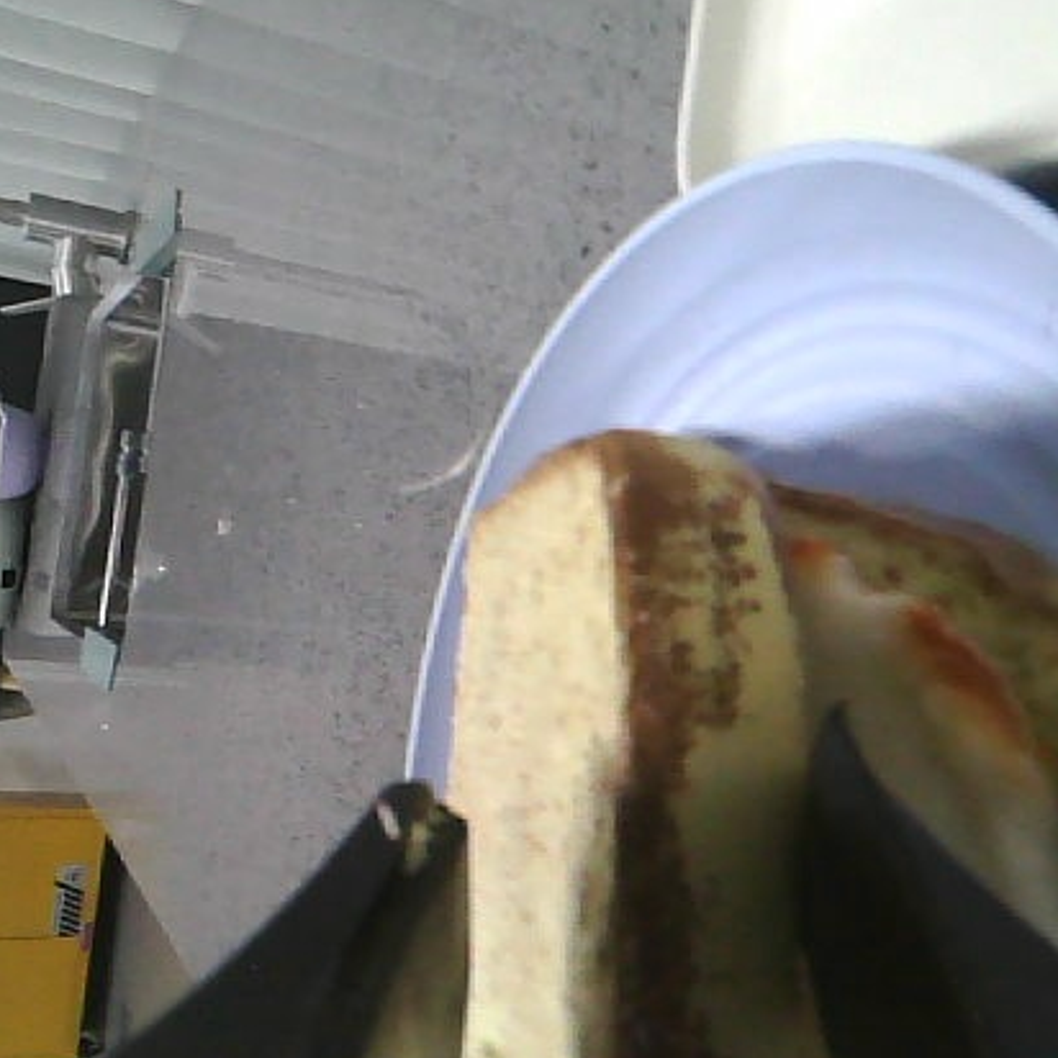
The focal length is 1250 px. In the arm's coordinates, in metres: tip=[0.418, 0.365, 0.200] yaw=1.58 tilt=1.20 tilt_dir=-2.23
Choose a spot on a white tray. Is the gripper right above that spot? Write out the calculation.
White tray: pixel (1005, 52)
Where the gripper would land: (626, 867)
Error right in the image ≈ 0.004 m
Error up in the image ≈ 0.100 m
Image right, in the arm's axes = (cos(yaw), sin(yaw)) = (cos(1.58), sin(1.58)) = (-0.009, 1.000)
Image up, in the arm's axes = (-sin(yaw), cos(yaw)) = (-1.000, -0.009)
Move = error right × image right + error up × image up = 0.004 × (-0.009, 1.000) + 0.100 × (-1.000, -0.009) = (-0.100, 0.003) m
Target = tip + move = (0.418, 0.365) + (-0.100, 0.003) = (0.318, 0.368) m
Distance to move = √((-0.100)² + 0.003²) = 0.100 m
Lined up (within 0.02 m)? 0.100 ≥ 0.02, so no
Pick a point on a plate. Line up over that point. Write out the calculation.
Plate: pixel (869, 314)
Where the gripper would land: (626, 867)
Error right in the image ≈ -0.023 m (as if seen from straight overhead; perspective puts the point's pixel right of the landing spot)
Error up in the image ≈ 0.074 m
Image right, in the arm's axes = (cos(yaw), sin(yaw)) = (cos(1.58), sin(1.58)) = (-0.009, 1.000)
Image up, in the arm's axes = (-sin(yaw), cos(yaw)) = (-1.000, -0.009)
Move = error right × image right + error up × image up = -0.023 × (-0.009, 1.000) + 0.074 × (-1.000, -0.009) = (-0.074, -0.024) m
Target = tip + move = (0.418, 0.365) + (-0.074, -0.024) = (0.344, 0.341) m
Distance to move = √((-0.074)² + (-0.024)²) = 0.078 m
Lined up before the move (within 0.02 m)? 0.078 ≥ 0.02, so no
